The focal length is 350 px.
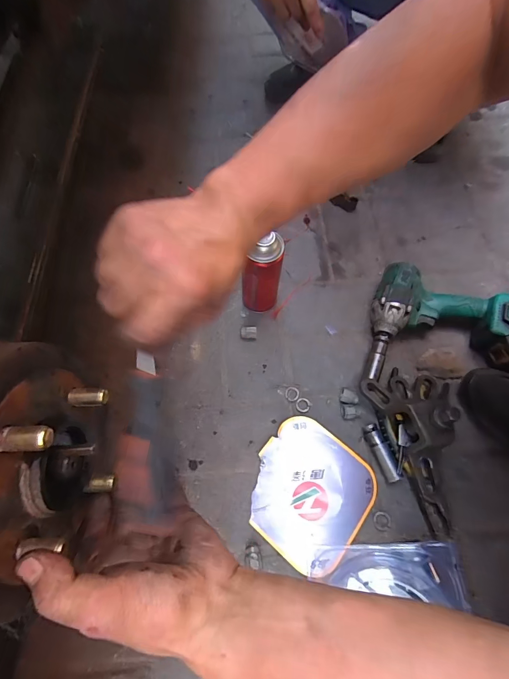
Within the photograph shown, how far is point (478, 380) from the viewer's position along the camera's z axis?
52.2cm

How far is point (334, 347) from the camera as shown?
0.57 m

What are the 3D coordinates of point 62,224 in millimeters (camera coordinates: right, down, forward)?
(-339, -203, 610)

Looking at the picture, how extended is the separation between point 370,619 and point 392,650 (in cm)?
1.6

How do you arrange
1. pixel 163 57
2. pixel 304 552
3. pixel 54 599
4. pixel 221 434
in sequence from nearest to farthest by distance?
pixel 54 599 → pixel 304 552 → pixel 221 434 → pixel 163 57

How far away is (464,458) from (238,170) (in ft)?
1.61

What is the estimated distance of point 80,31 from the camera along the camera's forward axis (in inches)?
23.52

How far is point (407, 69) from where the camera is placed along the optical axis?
0.22m

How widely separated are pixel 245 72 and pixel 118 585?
1.09 m

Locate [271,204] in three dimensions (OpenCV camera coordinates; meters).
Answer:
(0.012, -0.096, 0.246)

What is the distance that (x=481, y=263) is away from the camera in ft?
2.06

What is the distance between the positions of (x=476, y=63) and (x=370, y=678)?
14.09 inches

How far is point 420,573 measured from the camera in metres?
0.42

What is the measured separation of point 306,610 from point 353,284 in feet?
1.65

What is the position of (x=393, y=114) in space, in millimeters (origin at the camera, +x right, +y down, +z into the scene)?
(91, -147, 227)

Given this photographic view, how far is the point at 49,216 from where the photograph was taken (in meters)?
0.59

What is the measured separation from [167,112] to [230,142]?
0.506 ft

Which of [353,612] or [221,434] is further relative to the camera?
[221,434]

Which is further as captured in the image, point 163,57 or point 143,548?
point 163,57

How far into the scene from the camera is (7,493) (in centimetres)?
20.0

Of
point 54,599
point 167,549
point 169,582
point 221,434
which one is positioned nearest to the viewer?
point 54,599

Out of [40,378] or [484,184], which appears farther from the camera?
[484,184]

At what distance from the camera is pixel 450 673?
182mm
